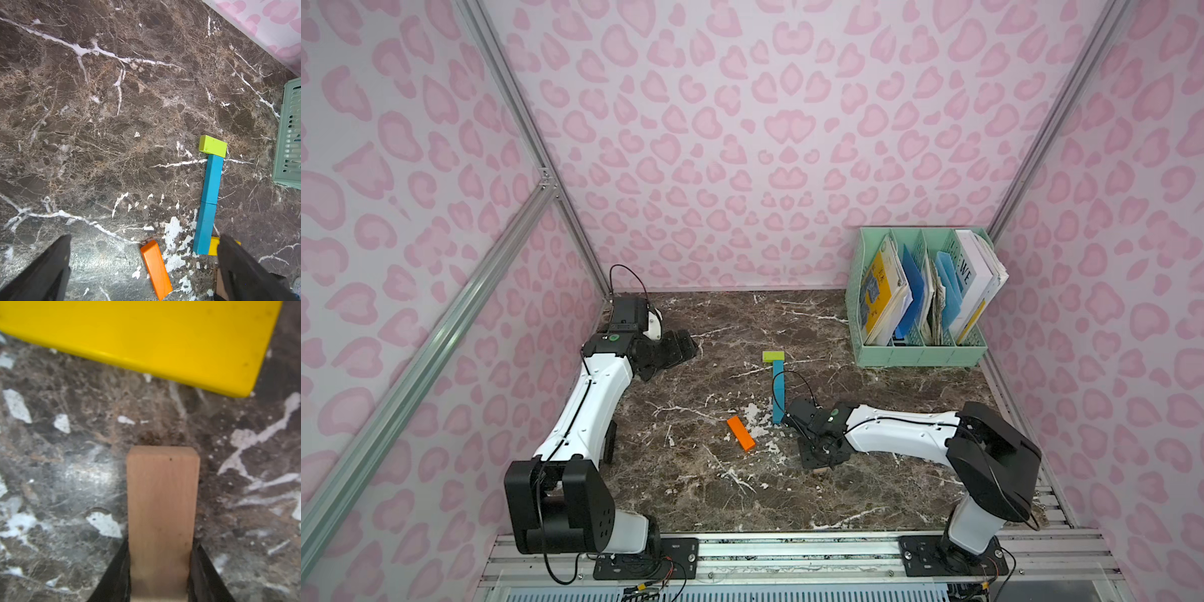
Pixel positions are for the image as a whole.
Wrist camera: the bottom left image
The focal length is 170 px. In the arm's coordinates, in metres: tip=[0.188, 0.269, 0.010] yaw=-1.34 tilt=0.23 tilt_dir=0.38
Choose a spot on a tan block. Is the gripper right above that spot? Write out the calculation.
Tan block: pixel (162, 504)
Going straight down, the gripper lands at: (160, 548)
Gap right in the picture ≈ 0.001 m
Gap up in the picture ≈ 0.035 m
Picture right, in the arm's axes = (cos(yaw), sin(yaw)) = (cos(-1.34), sin(-1.34)) = (0.229, -0.973)
Picture up, in the arm's axes = (-sin(yaw), cos(yaw)) = (0.973, 0.229)
Move = gap right × picture right + gap up × picture up = 0.001 × (0.229, -0.973) + 0.035 × (0.973, 0.229) = (0.034, 0.007) m
New position = tip + move = (0.188, 0.269) + (0.034, 0.007) = (0.222, 0.276) m
Distance to move = √(0.034² + 0.007²) = 0.035 m
Lined up (within 0.02 m)? 0.035 ≥ 0.02, so no
